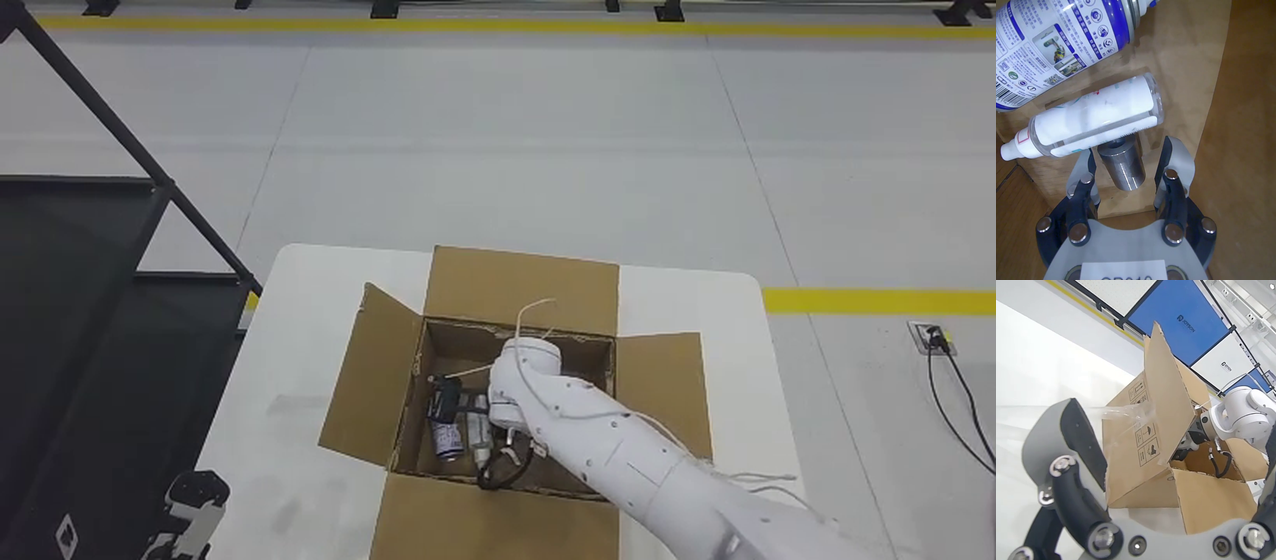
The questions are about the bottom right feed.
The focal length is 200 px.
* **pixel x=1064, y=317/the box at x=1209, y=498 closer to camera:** the box at x=1209, y=498
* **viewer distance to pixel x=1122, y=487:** 15 inches
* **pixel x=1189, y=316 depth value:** 105 inches
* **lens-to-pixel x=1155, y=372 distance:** 14 inches
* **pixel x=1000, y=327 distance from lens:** 18 inches
